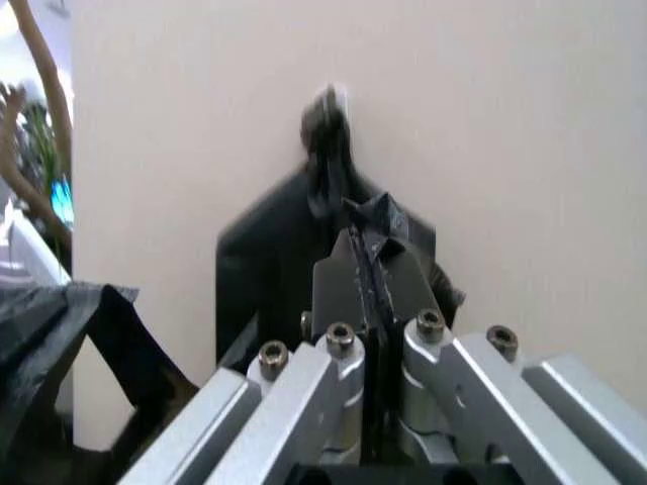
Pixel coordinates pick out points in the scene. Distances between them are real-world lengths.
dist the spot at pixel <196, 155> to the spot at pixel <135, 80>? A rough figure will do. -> Roughly 18 cm.
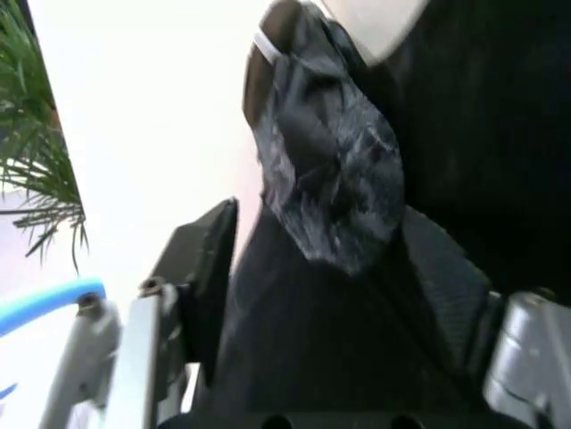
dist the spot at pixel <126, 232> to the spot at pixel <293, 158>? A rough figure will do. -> Roughly 41 cm.
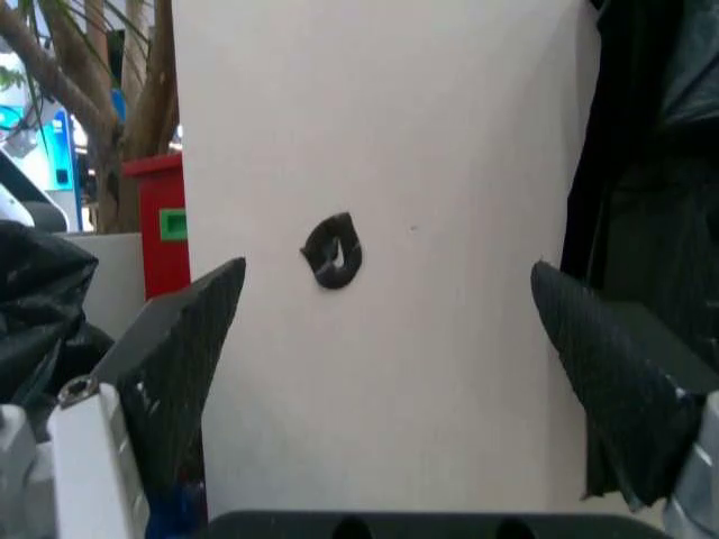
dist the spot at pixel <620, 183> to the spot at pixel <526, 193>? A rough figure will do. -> Roughly 9 cm.
